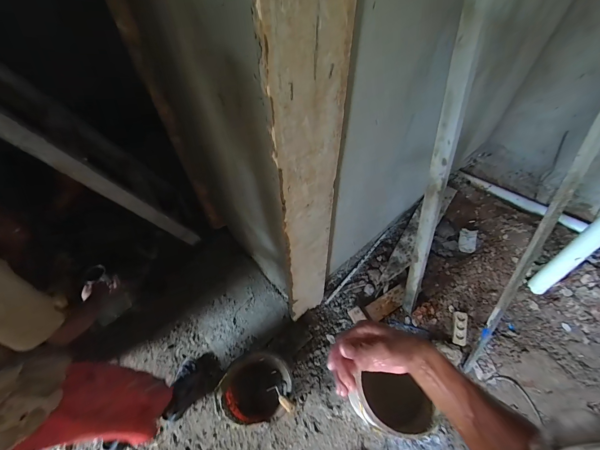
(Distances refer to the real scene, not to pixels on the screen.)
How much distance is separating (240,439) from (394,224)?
138.4 centimetres

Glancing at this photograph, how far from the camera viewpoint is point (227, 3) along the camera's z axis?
0.442 meters

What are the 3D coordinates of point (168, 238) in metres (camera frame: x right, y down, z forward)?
(-0.780, 0.078, 1.644)

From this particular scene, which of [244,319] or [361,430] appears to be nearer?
[361,430]

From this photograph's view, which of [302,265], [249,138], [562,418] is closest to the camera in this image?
[562,418]

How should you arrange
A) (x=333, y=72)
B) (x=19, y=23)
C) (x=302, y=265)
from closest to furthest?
1. (x=333, y=72)
2. (x=302, y=265)
3. (x=19, y=23)

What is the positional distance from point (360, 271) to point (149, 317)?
1.200 meters

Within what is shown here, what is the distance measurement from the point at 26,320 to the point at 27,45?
132.5cm

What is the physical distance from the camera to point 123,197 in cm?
124.4

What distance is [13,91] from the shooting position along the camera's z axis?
108.7 cm

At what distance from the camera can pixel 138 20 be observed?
814 mm

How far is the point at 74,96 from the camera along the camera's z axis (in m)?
1.365

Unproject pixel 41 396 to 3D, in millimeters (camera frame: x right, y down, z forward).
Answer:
(-576, 382, 619)

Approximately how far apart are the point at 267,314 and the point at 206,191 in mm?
699

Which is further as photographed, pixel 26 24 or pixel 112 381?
pixel 26 24

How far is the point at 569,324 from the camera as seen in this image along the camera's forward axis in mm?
1381

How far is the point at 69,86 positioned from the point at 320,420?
1.952m

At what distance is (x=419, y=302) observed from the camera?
56.89 inches

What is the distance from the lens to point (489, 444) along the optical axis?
0.362 meters

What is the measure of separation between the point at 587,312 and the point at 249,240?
68.43 inches

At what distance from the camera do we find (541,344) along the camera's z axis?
133.4 cm

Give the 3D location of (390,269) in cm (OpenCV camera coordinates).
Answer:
(50.5, 24.9, 155.0)

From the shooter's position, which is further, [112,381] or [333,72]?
[112,381]
